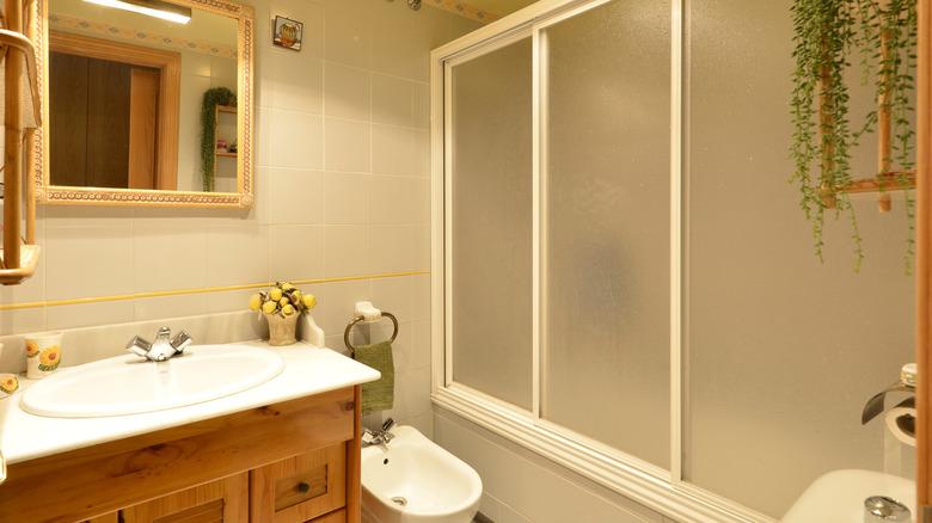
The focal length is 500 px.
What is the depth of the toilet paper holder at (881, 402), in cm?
81.7
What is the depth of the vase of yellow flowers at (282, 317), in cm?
168.5
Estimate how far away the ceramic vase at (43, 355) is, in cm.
129.9
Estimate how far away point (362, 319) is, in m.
1.927
